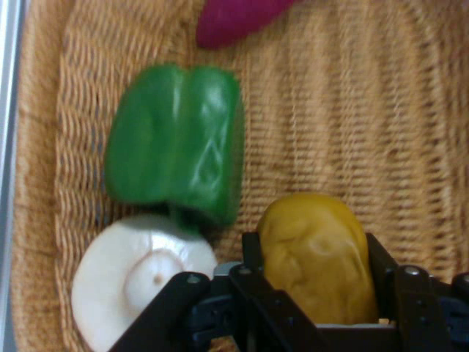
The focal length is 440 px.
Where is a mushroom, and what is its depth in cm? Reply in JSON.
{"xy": [133, 259], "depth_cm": 22.2}
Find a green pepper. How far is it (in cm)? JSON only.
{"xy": [174, 149], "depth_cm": 20.9}
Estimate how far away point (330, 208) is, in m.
0.177
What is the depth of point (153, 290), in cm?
20.9
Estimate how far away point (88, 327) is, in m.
0.220
